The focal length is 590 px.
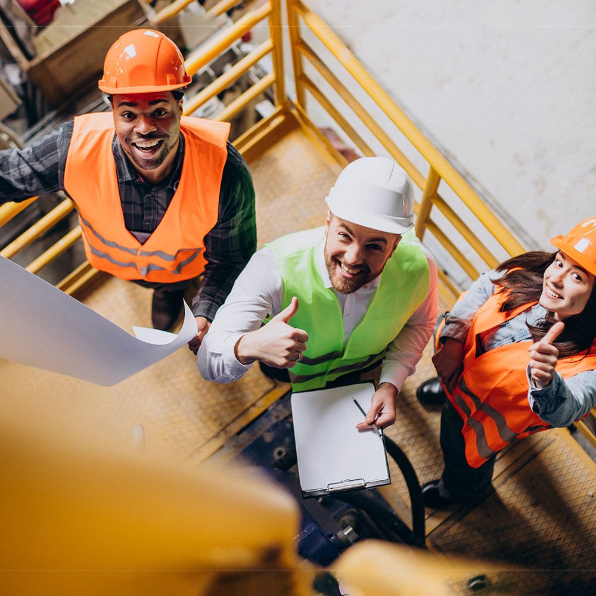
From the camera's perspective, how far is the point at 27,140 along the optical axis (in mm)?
3584

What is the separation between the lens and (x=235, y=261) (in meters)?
2.19

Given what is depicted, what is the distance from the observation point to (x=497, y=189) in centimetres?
401

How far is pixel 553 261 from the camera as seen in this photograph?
1797 millimetres

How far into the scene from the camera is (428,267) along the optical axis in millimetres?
1965

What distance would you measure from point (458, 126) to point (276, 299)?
283 cm

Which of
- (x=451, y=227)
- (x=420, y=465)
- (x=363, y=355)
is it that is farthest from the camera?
(x=451, y=227)

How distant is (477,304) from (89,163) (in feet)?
4.57

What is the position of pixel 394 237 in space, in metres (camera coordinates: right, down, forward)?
(0.28, -0.17, 1.71)

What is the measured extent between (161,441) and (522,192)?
113 inches

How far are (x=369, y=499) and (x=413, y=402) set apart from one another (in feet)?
2.41

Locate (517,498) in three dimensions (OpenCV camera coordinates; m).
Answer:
(0.91, 0.83, 2.46)

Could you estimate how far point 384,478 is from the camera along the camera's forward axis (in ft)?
6.09

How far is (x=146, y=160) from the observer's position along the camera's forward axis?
184cm

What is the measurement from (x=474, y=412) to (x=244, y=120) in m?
2.15

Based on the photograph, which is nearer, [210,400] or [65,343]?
[65,343]

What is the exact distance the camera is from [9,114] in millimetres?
3523

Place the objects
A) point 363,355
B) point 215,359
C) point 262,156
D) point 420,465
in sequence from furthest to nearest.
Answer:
point 262,156, point 420,465, point 363,355, point 215,359

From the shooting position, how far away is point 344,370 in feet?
7.26

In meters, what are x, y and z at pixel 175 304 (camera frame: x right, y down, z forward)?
(-0.55, 0.03, 2.68)

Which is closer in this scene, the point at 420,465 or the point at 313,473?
the point at 313,473

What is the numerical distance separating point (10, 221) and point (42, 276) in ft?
1.71

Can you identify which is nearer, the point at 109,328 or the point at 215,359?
the point at 109,328
